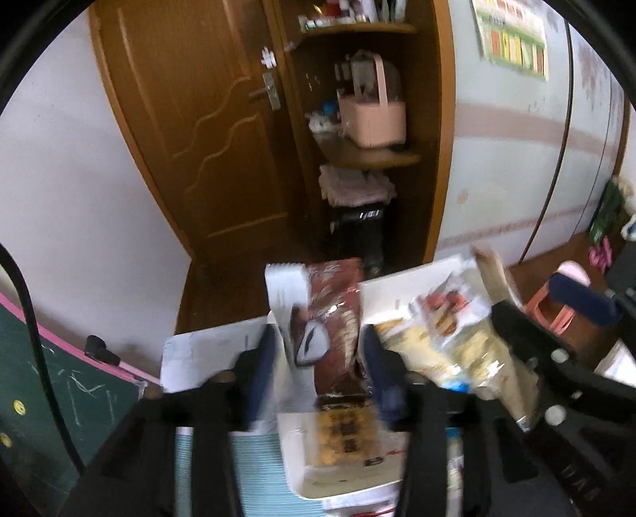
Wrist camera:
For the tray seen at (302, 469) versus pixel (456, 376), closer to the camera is the tray seen at (302, 469).
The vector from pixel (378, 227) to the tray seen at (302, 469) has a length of 978 mm.
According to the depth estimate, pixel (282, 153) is 1132 mm from the camera.
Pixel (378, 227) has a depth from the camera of 1043 mm.
